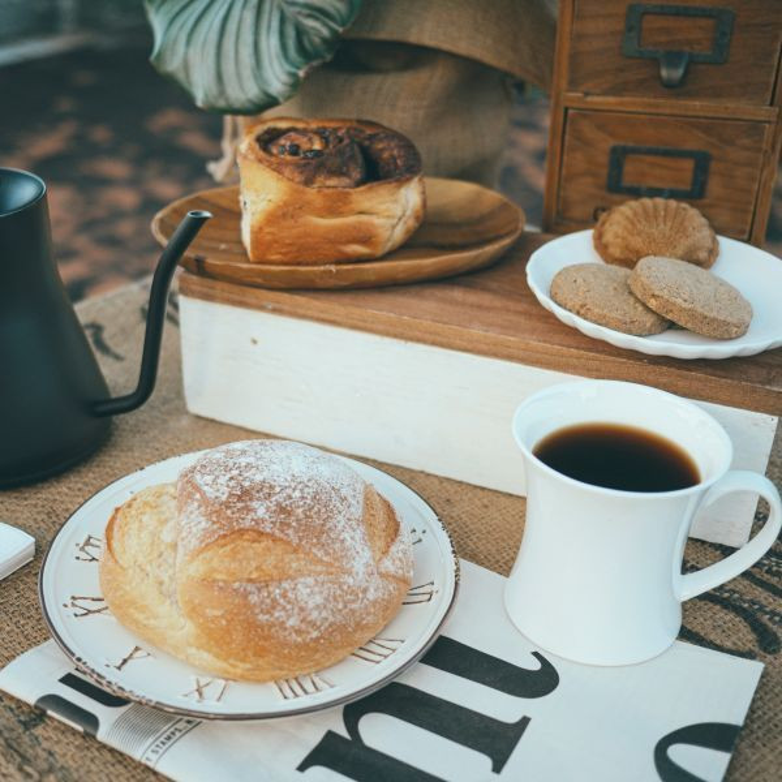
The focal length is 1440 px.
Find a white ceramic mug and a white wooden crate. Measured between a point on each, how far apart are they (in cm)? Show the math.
White ceramic mug: pixel (619, 535), depth ~ 63.8 cm
White wooden crate: pixel (399, 399), depth ~ 81.0 cm
Gap across the image ~ 11.3 cm
Depth gap = 81.0 - 63.8 = 17.2 cm
Total distance = sqrt(gap across the image**2 + depth gap**2) = sqrt(11.3**2 + 17.2**2) = 20.6 cm
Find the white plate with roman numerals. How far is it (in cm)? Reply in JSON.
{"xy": [203, 688], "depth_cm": 62.9}
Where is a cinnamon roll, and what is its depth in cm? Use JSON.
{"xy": [327, 190], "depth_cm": 79.7}
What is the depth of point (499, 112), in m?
1.030
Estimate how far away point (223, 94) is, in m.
0.890
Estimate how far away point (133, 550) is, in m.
0.661
